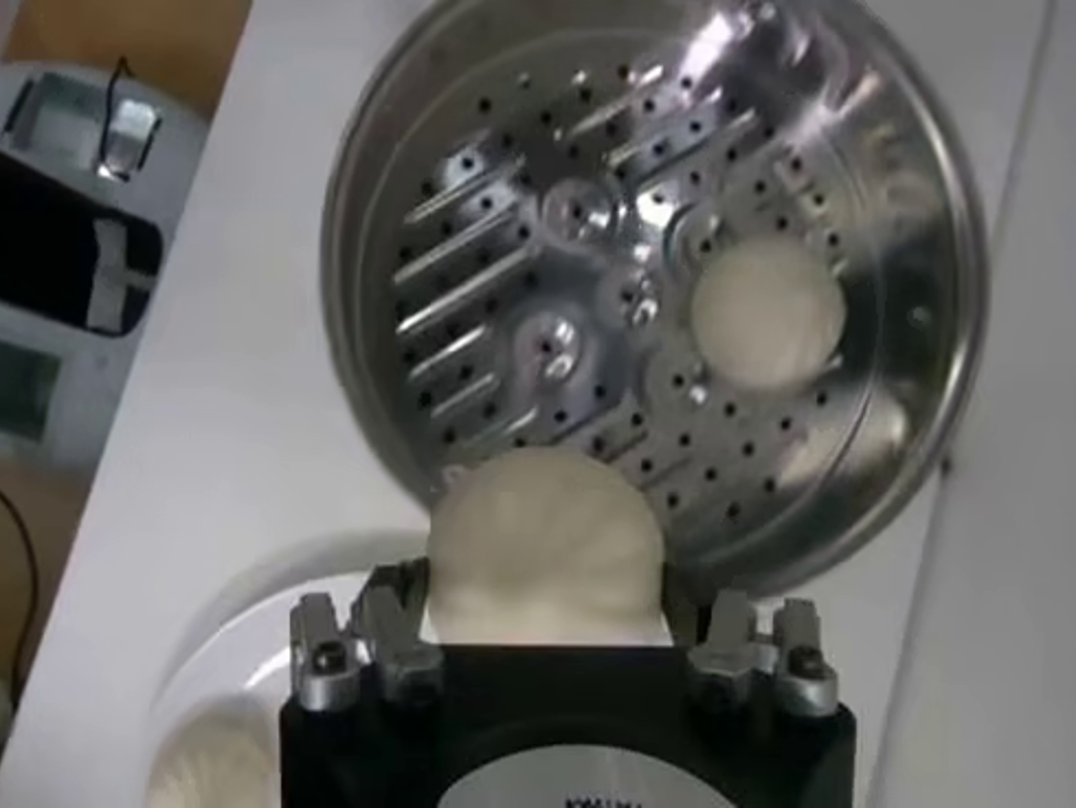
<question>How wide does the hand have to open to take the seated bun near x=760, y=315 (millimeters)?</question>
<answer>75 mm.</answer>
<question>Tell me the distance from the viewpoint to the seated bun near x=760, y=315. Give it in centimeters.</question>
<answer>35.0 cm.</answer>
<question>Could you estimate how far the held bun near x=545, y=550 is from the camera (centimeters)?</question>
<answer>21.7 cm.</answer>
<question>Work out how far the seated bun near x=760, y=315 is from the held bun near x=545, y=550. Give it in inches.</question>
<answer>7.6 in.</answer>
